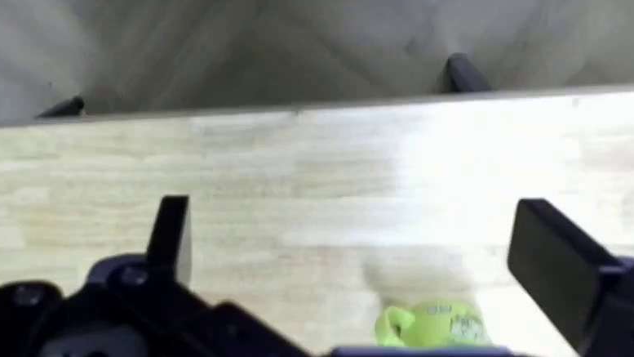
1. Along the viewing direction, how far away is the mug at [435, 323], in inches? Answer in a sentence.
In this image, the depth of the mug at [435, 323] is roughly 22.5 in.
2. From where this photo was taken, how far away is the point at [54, 301], in inches? Tell me briefly.
The point at [54, 301] sits 4.1 in from the camera.
3. What's the length of the vector from the mug at [435, 323] to the point at [502, 109], in inches? Answer in a sentence.
A string stretched from the mug at [435, 323] to the point at [502, 109] would measure 7.9 in.
4. How far back from the lens is the point at [546, 38], in inches? Answer in a sentence.
As far as I can tell, the point at [546, 38] is 45.9 in from the camera.
5. what is distance of the point at [418, 301] to the camera
I need it in inches. Answer in a sentence.
The camera is separated from the point at [418, 301] by 24.1 in.
6. What is the distance between the camera and the point at [557, 20], in inches? Answer in a sentence.
Looking through the camera, the point at [557, 20] is about 45.4 in away.
